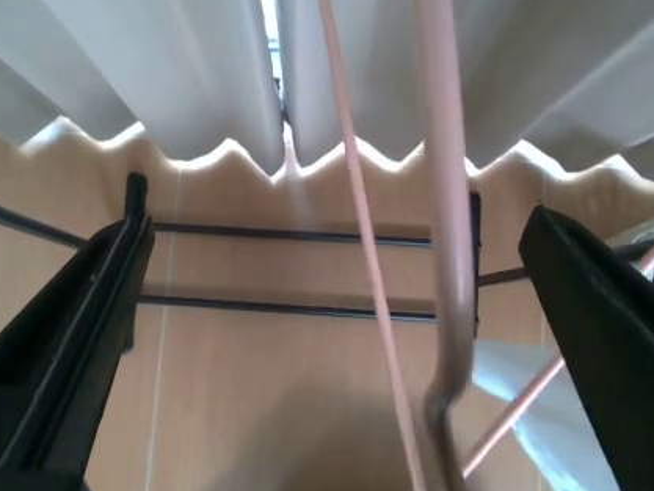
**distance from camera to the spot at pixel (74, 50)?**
About 72.8cm from the camera.

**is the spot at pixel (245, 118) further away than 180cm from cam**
no

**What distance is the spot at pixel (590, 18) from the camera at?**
62.3cm from the camera.

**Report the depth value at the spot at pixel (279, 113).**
Somewhere near 87.8cm.

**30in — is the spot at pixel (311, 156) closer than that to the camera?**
no

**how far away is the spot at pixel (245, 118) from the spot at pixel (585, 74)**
Best guess: 53.8cm.

